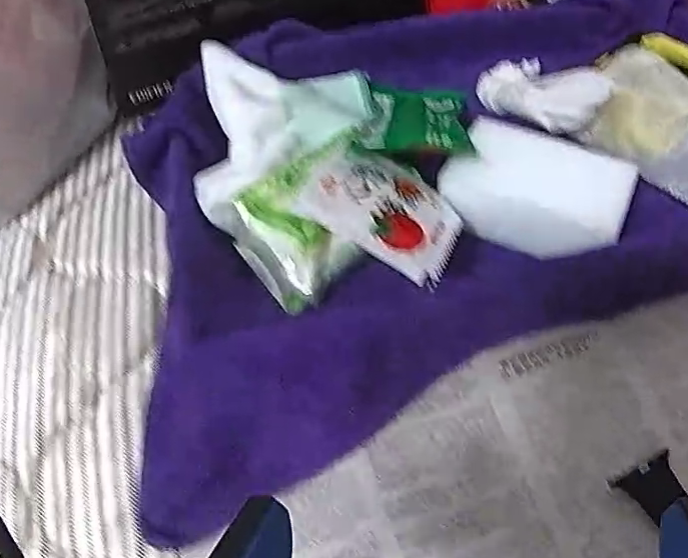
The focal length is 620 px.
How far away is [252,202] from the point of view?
257mm

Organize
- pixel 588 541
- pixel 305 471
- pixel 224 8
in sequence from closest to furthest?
1. pixel 588 541
2. pixel 305 471
3. pixel 224 8

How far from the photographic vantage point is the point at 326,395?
0.723 feet

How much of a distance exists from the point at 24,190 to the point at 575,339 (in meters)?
0.326

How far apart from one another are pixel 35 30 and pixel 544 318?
0.324 m

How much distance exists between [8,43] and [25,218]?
0.111 metres

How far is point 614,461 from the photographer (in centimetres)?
20.6

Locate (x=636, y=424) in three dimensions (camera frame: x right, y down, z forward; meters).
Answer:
(0.112, 0.056, 0.214)

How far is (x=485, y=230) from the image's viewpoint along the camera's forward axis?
10.73 inches

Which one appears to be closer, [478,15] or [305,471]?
[305,471]

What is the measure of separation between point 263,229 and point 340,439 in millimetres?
92

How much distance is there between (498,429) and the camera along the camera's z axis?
0.731 ft

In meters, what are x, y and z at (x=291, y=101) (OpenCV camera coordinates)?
(-0.029, -0.091, 0.309)

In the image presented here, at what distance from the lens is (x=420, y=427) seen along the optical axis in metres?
0.228

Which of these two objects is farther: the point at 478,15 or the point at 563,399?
the point at 478,15

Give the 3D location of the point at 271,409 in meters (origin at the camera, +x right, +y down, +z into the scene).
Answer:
(-0.027, 0.046, 0.219)

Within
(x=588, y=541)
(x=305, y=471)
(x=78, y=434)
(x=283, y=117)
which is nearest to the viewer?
(x=588, y=541)

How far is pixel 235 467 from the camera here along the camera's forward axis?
218 mm

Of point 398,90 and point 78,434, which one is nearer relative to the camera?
point 78,434

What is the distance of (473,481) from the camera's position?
8.31 inches

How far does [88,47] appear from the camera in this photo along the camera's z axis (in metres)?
0.360

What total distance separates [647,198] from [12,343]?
33.3cm

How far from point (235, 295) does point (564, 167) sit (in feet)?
0.503
